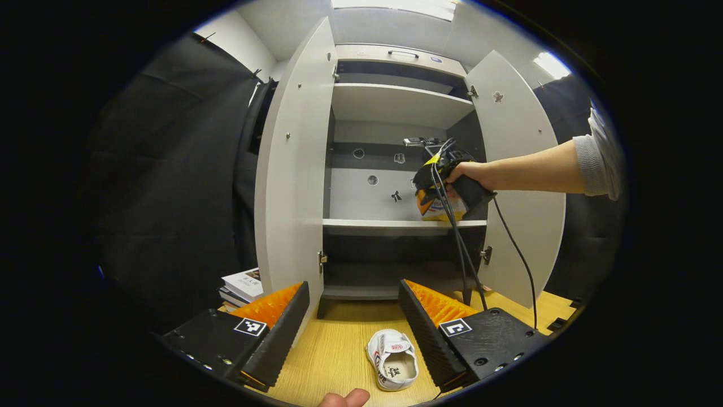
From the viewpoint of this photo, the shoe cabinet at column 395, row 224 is 40.4 cm away.
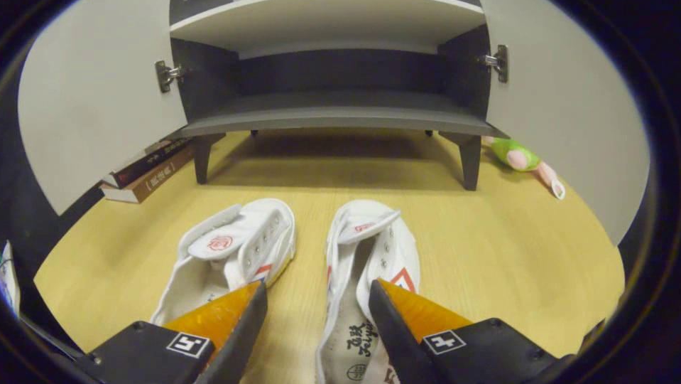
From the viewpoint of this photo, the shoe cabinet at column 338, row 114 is 25.7 cm away.
